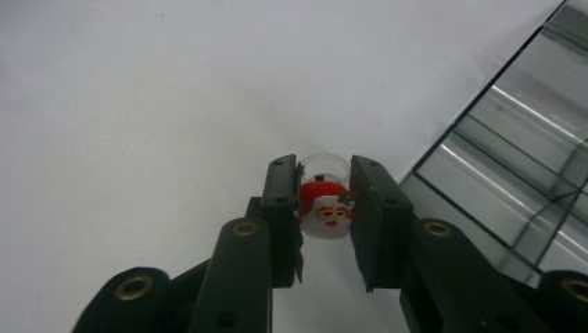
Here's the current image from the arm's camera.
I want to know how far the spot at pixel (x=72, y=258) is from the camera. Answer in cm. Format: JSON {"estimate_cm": 14.5}
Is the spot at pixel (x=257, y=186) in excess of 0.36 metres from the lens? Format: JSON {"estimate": false}
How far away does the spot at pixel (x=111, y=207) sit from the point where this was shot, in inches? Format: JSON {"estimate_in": 6.2}
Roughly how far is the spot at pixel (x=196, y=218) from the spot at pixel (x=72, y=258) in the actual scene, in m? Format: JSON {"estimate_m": 0.061}
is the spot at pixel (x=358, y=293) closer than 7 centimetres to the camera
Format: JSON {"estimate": false}
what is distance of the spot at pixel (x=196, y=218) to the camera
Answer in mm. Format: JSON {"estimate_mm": 155}
